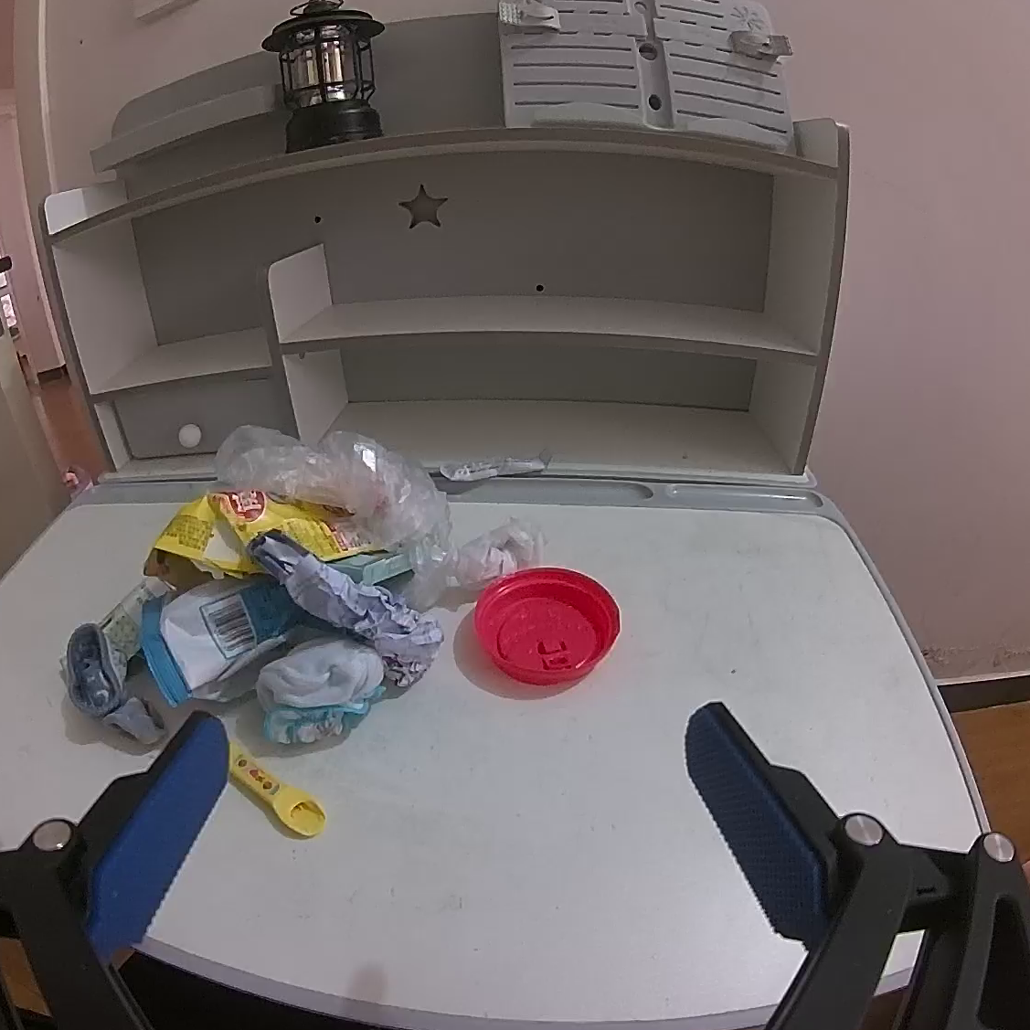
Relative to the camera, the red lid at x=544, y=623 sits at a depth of fourteen inches.
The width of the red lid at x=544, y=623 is four inches.
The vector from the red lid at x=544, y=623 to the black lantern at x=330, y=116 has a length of eighteen inches.
